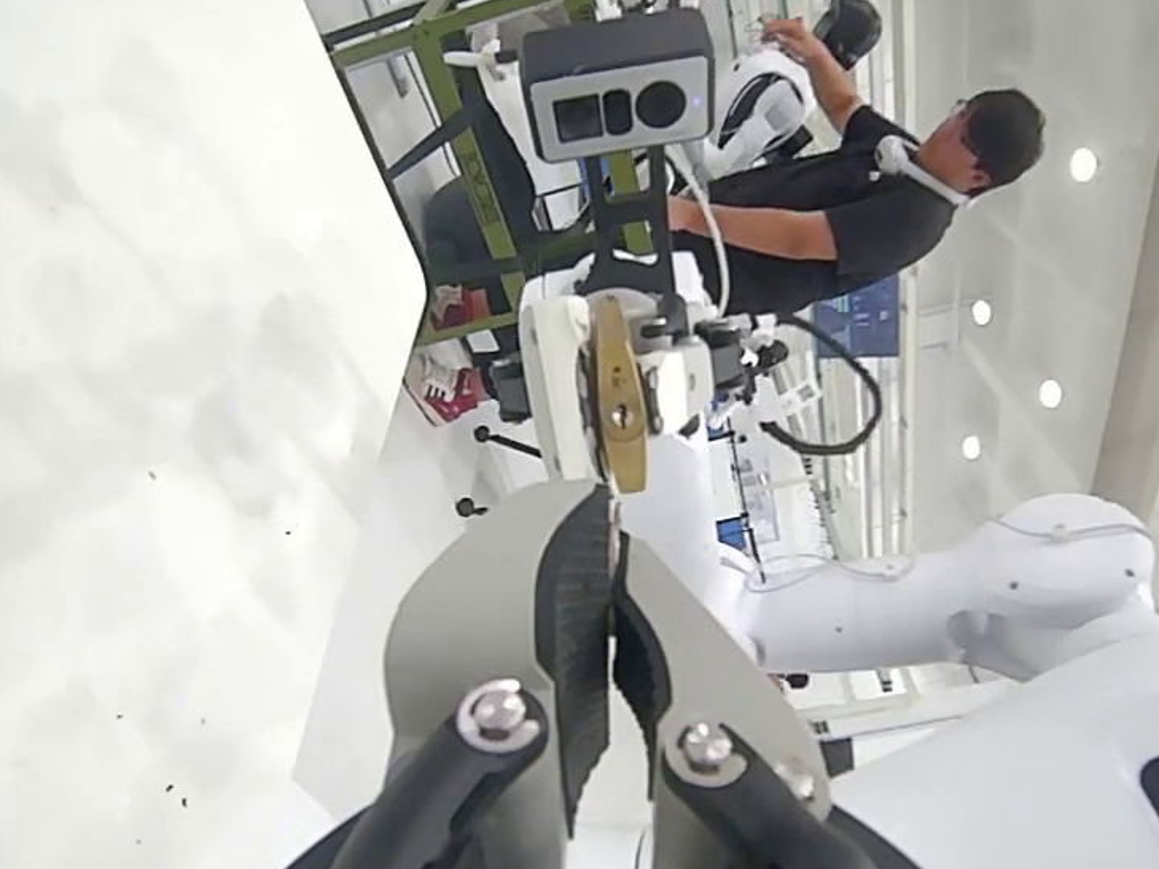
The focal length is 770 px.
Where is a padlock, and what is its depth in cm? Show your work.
Location: (618, 411)
Edges: (610, 296), (630, 492)
Span in the image = √((630 − 610)² + (492 − 296)²) = 197 px
True span ≈ 5.5 cm
Distance = focal length × true span / span in the image = 770 × 5.5 / 197 = 21.5 cm
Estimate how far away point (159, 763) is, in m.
0.28
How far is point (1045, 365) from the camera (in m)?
4.79
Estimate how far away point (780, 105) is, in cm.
211.0
